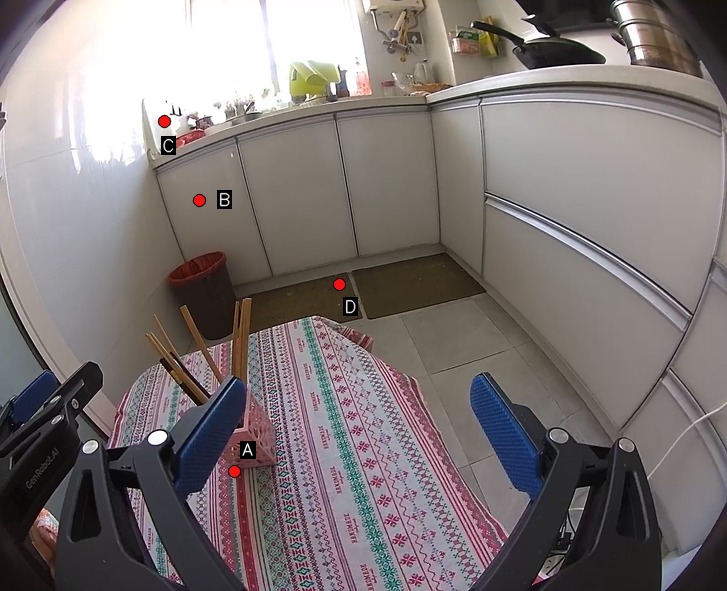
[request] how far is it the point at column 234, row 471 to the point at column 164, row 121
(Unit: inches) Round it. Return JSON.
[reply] {"answer_in": 58}
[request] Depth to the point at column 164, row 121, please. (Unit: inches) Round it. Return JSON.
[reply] {"answer_in": 35}
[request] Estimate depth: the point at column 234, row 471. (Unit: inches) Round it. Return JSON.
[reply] {"answer_in": 13}
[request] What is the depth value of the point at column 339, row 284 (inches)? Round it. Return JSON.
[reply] {"answer_in": 50}
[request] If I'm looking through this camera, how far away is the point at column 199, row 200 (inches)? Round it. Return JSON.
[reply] {"answer_in": 40}
